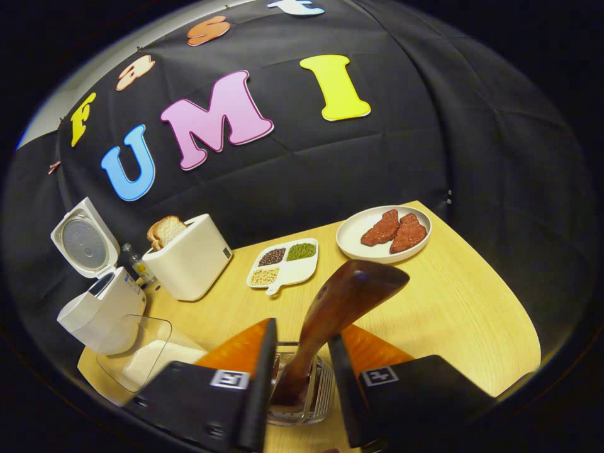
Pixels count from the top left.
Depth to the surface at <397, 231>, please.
about 36.4cm

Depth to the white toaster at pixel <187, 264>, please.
about 39.3cm

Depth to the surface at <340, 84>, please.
about 45.6cm

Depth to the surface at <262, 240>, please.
about 69.9cm

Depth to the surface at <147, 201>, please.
about 63.4cm

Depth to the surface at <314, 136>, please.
about 53.8cm

